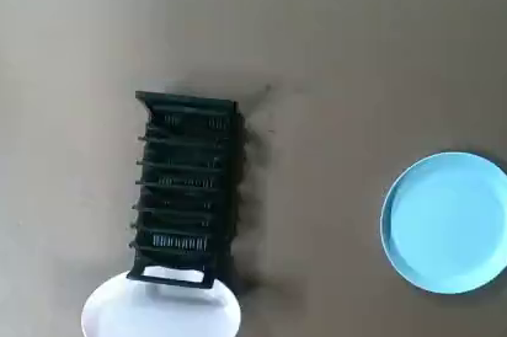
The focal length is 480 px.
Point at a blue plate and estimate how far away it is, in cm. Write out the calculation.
Pixel: (453, 210)
Edges: (400, 273), (502, 172)
Size in pixels = √((502 − 400)² + (273 − 172)²) = 144 px
Real size ≈ 18.5 cm
Depth = focal length × real size / size in pixels = 480 × 18.5 / 144 = 61.7 cm
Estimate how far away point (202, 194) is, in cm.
60.5
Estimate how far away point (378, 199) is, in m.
0.63
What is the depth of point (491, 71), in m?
0.61
